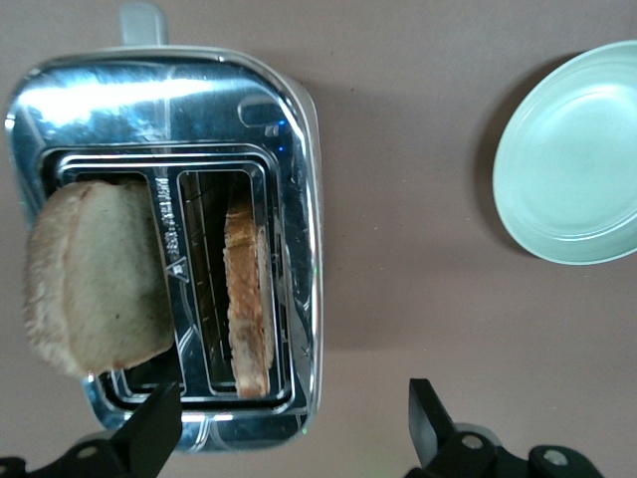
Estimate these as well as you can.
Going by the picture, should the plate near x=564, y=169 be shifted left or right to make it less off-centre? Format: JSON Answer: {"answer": "left"}
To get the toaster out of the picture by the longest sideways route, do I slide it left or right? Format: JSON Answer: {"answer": "right"}
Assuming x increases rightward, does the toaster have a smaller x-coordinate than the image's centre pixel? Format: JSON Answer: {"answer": "yes"}
